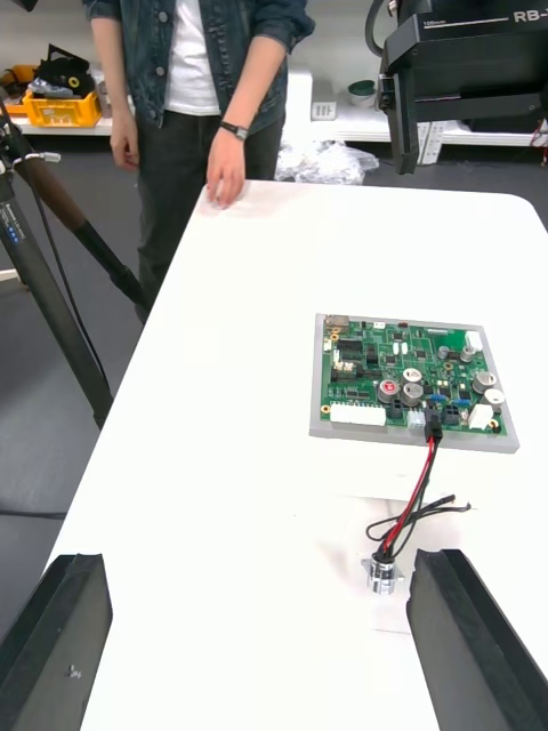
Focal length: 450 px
distance from camera to pixel (x=130, y=326)?
=> 181.1 cm.
Which is farther away in this picture, pixel (x=472, y=305) or pixel (x=94, y=327)?
=> Pixel (x=94, y=327).
Compute the depth difference, pixel (x=79, y=419) minus pixel (x=284, y=541).
=> 103.7 cm.
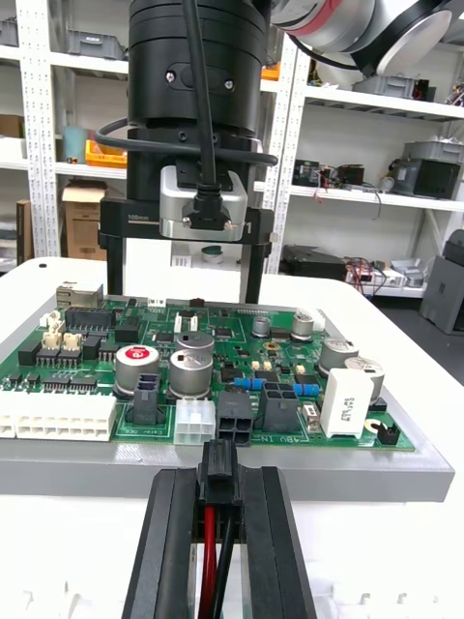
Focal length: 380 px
distance from camera to pixel (x=39, y=21)?
=> 205.2 cm.
Which is farther away in this picture, pixel (x=18, y=91) or pixel (x=263, y=37)?
=> Pixel (x=18, y=91).
Compute the depth difference, pixel (x=314, y=137) minus pixel (x=230, y=461).
=> 282.0 cm.
